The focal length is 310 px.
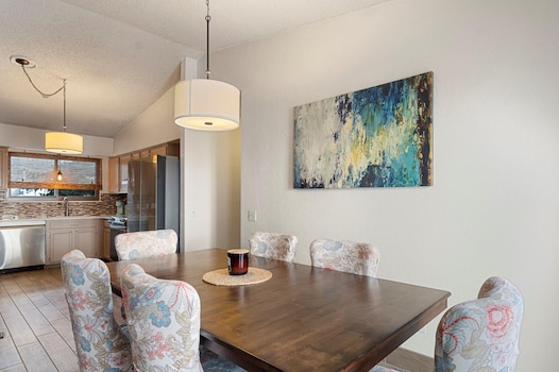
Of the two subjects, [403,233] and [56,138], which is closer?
[403,233]

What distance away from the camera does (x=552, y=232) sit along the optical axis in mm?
1725

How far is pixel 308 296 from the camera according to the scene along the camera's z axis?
4.63ft

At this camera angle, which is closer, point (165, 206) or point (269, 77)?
point (269, 77)

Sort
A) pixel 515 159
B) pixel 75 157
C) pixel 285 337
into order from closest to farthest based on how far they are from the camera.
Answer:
pixel 285 337
pixel 515 159
pixel 75 157

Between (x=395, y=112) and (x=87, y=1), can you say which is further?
(x=87, y=1)

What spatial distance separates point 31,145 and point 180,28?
4.08 metres

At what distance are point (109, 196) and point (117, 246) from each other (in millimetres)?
4985

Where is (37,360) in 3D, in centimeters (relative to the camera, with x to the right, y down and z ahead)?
(-186, 135, 238)

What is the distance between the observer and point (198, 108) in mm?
1860

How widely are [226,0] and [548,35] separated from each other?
7.65 feet

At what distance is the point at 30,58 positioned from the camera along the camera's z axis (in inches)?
146

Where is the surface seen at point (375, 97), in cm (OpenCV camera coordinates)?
(76, -69, 246)

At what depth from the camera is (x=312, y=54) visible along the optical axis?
2.97m

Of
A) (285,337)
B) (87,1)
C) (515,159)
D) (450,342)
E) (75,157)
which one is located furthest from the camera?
(75,157)

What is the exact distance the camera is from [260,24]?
3.15m

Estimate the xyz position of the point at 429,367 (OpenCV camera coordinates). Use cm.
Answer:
(110, 132, 218)

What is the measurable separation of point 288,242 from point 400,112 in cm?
129

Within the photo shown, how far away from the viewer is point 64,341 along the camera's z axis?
2703 millimetres

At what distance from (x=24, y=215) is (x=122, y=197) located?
163 centimetres

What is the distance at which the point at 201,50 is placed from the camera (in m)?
3.94

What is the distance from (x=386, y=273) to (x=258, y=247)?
3.38ft

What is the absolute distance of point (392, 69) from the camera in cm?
241
